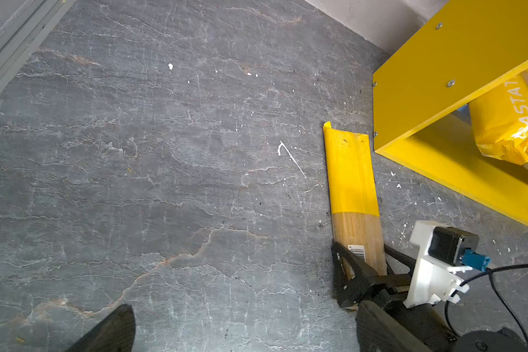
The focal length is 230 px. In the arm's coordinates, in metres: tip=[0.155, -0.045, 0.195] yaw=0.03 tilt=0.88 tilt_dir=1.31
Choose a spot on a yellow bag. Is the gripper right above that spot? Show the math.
Yellow bag: at (508, 120)
Spot straight below the gripper: (190, 298)
Error right in the picture ≈ 0.341 m
Error up in the picture ≈ 0.181 m
Picture right, in the arm's axes = (cos(yaw), sin(yaw)) = (cos(0.03), sin(0.03)) = (1.000, 0.030)
Picture up, in the arm's axes = (-sin(yaw), cos(yaw)) = (-0.030, 1.000)
Move = error right · picture right + error up · picture up = 0.341 · (1.000, 0.030) + 0.181 · (-0.030, 1.000) = (0.336, 0.191) m
Target = tip + move = (0.155, -0.045) + (0.336, 0.191) = (0.491, 0.146) m
Distance to move = √(0.336² + 0.191²) = 0.386 m
Lined up (within 0.02 m)? 0.386 ≥ 0.02, so no
